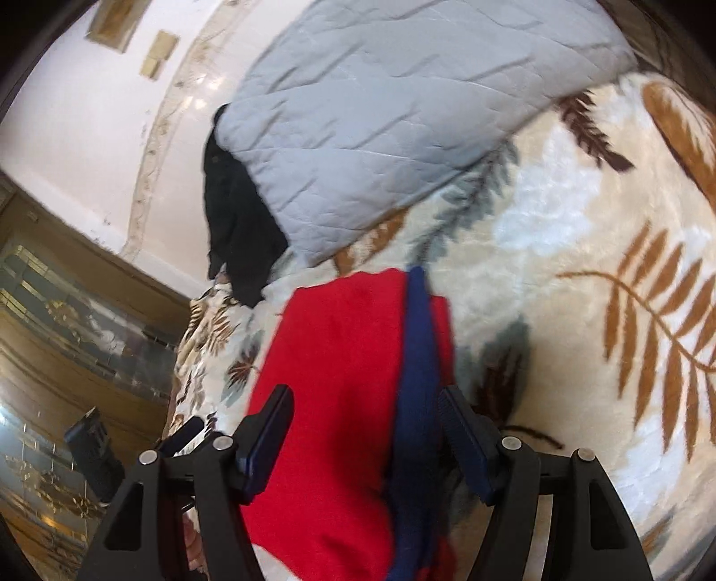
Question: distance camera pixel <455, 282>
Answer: 211 millimetres

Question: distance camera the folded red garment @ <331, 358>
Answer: 203 millimetres

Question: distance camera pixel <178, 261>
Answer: 1163 millimetres

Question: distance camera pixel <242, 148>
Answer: 335 millimetres

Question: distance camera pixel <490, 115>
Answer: 191 millimetres

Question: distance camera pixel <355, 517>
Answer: 121 millimetres

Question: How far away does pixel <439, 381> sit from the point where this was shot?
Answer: 162 millimetres

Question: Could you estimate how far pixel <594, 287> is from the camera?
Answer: 125 millimetres

